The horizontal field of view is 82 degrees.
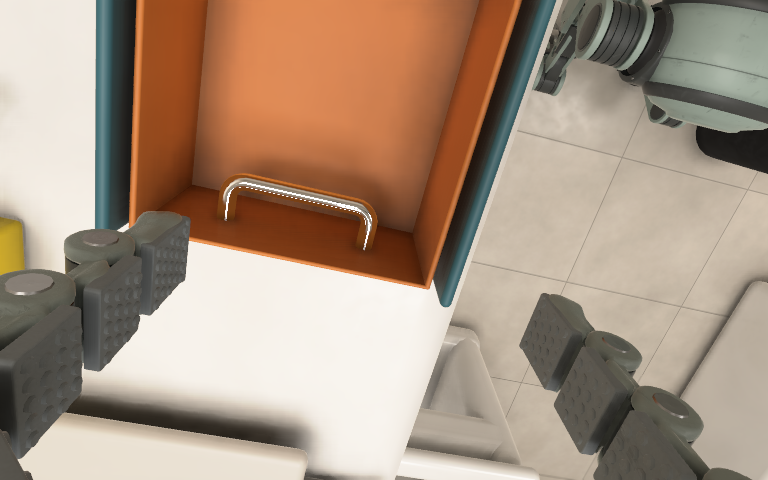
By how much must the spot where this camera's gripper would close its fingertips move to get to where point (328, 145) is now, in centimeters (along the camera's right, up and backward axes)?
(-3.8, 8.9, -20.1)

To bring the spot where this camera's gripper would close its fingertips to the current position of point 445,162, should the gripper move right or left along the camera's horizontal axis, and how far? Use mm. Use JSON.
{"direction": "right", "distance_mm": 49}

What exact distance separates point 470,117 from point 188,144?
0.21 metres

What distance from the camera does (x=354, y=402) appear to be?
46.4 cm

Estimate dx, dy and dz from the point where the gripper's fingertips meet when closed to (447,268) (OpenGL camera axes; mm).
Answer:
(46, -3, -137)

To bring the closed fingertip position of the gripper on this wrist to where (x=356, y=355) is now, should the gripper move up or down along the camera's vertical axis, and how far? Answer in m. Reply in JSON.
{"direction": "down", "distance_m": 0.100}

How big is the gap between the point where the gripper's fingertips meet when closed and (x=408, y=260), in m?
0.18

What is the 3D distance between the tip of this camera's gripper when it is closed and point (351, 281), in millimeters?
264

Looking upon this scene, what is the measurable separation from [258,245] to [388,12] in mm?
187

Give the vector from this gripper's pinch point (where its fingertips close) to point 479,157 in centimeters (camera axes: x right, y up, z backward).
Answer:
(6.3, 6.5, -11.9)

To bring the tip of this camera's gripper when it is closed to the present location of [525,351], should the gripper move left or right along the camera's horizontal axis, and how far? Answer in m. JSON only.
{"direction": "right", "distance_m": 0.055}

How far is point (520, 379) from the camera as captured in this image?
5.012ft

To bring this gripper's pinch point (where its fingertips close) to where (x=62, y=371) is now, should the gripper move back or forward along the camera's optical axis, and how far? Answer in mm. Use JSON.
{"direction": "back", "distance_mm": 64}

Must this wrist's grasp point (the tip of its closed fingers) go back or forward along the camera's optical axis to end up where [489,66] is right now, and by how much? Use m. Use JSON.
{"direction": "forward", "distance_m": 0.103}

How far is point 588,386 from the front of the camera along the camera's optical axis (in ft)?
0.39

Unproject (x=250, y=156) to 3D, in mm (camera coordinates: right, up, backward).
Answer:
(-105, 66, -351)

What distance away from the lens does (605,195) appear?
1284 millimetres

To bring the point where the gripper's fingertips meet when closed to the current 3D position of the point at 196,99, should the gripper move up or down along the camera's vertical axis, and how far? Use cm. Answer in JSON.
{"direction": "up", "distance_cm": 11.9}

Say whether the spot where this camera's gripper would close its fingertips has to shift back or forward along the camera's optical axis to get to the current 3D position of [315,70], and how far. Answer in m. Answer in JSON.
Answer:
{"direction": "forward", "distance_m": 0.180}

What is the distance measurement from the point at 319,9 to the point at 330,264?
180 mm
